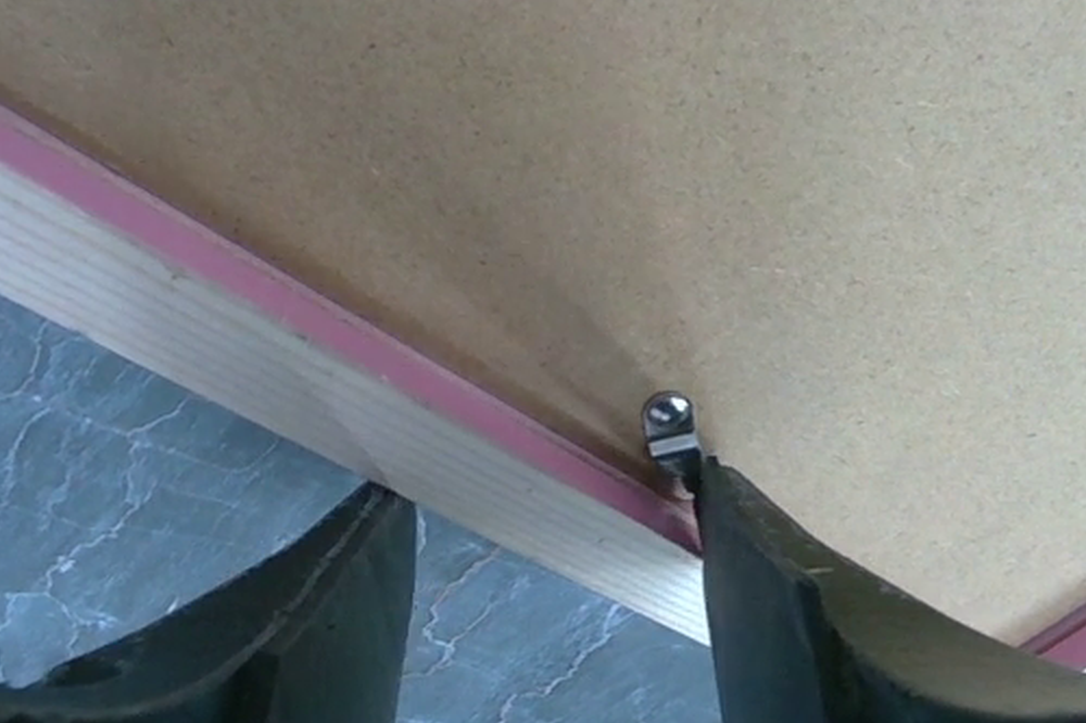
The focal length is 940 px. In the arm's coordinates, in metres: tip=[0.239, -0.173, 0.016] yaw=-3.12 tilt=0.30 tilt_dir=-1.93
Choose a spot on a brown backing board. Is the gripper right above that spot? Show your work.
Brown backing board: pixel (943, 150)
Where the gripper would land: (558, 486)
Error right in the picture ≈ 0.051 m
Error up in the picture ≈ 0.054 m
Picture right, in the arm's axes = (cos(yaw), sin(yaw)) = (cos(-3.12), sin(-3.12)) = (-1.000, -0.022)
Picture up, in the arm's axes = (-sin(yaw), cos(yaw)) = (0.022, -1.000)
Move = error right · picture right + error up · picture up = 0.051 · (-1.000, -0.022) + 0.054 · (0.022, -1.000) = (-0.050, -0.055) m
New position = tip + move = (0.239, -0.173) + (-0.050, -0.055) = (0.189, -0.228) m
Distance to move = √((-0.050)² + (-0.055)²) = 0.074 m
Lined up (within 0.02 m)? 0.074 ≥ 0.02, so no
